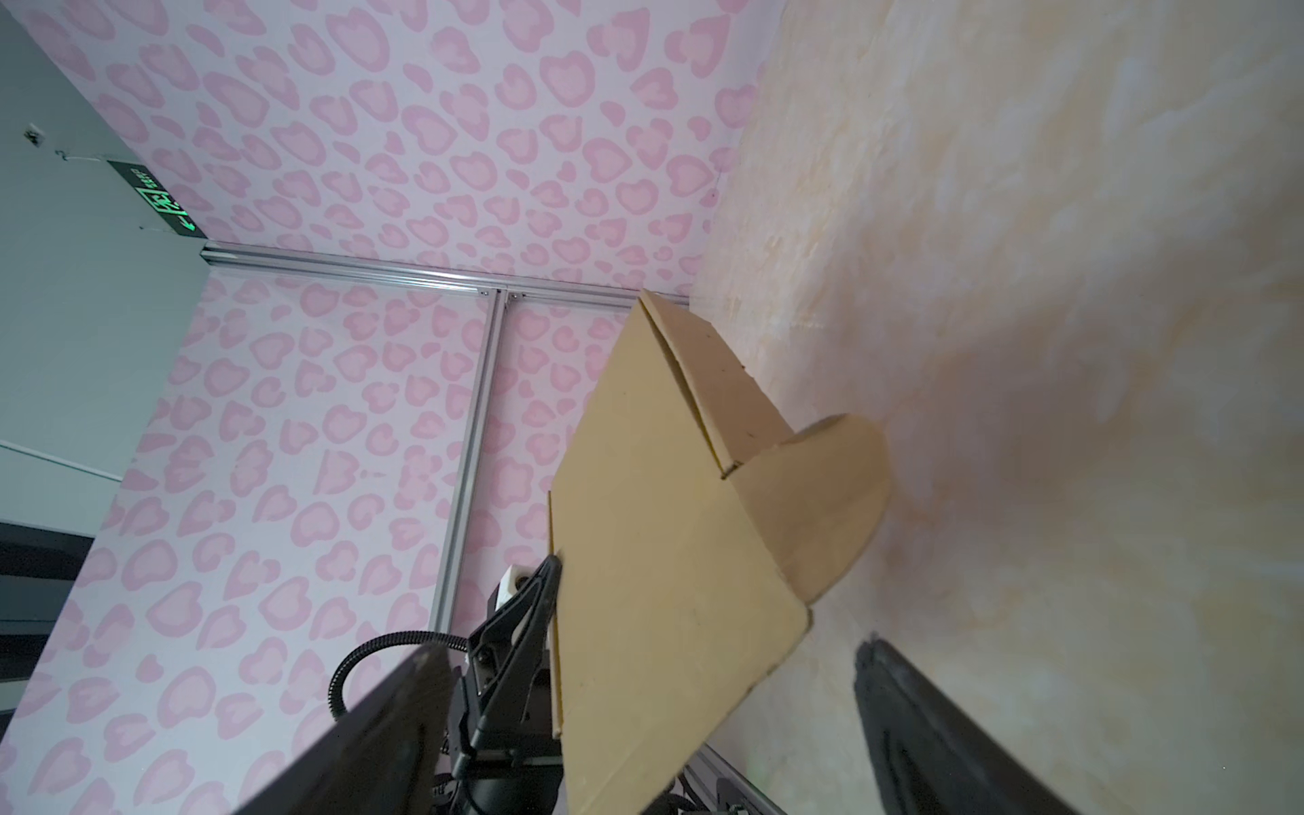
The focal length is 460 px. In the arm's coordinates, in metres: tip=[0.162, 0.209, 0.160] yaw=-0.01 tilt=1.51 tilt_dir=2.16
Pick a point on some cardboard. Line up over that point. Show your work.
Cardboard: at (713, 516)
Going straight down, the gripper lands at: (1303, 678)
Offset right in the picture: about -0.031 m
Offset up in the picture: about 0.041 m
Picture right, in the arm's axes = (cos(yaw), sin(yaw)) = (cos(-0.01), sin(-0.01)) = (1.000, -0.010)
Picture up, in the arm's axes = (-sin(yaw), cos(yaw)) = (0.010, 1.000)
Move = offset right * picture right + offset up * picture up = -0.031 * (1.000, -0.010) + 0.041 * (0.010, 1.000) = (-0.031, 0.041) m
New position = tip + move = (0.162, 0.209) + (-0.031, 0.041) = (0.131, 0.250) m
Distance to move = sqrt((-0.031)^2 + 0.041^2) = 0.051 m
Already lined up (within 0.02 m)? 0.051 >= 0.02, so no
